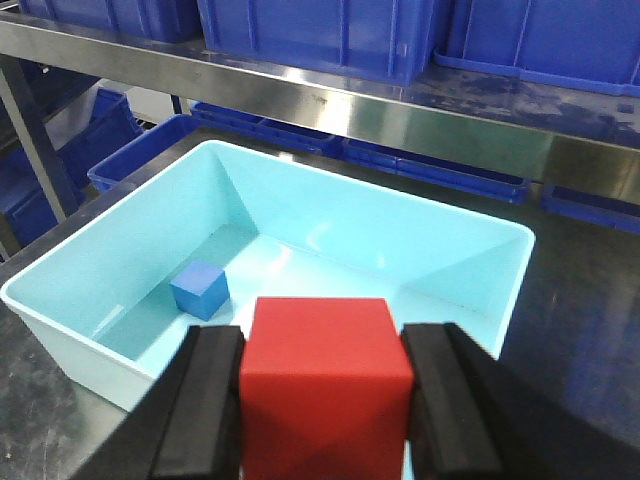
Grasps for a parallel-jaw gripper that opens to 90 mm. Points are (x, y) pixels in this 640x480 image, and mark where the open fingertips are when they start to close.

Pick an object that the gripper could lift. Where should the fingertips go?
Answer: [[167, 285], [233, 315]]

